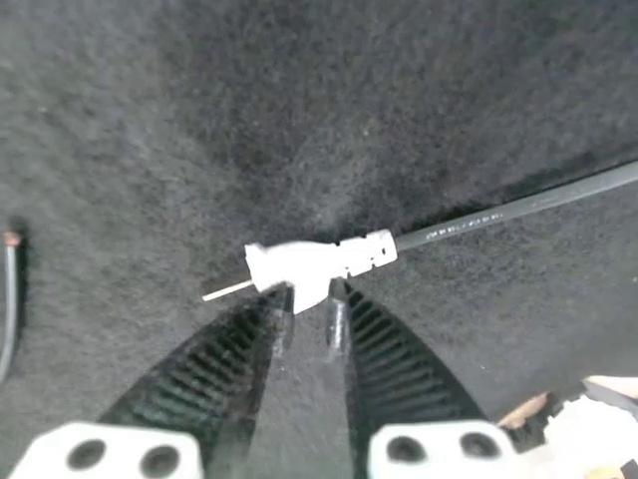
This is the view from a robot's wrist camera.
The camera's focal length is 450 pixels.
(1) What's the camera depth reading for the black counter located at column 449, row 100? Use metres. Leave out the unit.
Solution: 0.092
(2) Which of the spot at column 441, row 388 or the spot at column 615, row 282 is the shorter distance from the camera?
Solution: spot at column 441, row 388
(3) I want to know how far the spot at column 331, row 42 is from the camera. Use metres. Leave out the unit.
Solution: 0.080
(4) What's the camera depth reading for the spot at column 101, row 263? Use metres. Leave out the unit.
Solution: 0.107
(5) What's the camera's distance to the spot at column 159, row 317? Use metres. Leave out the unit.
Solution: 0.124
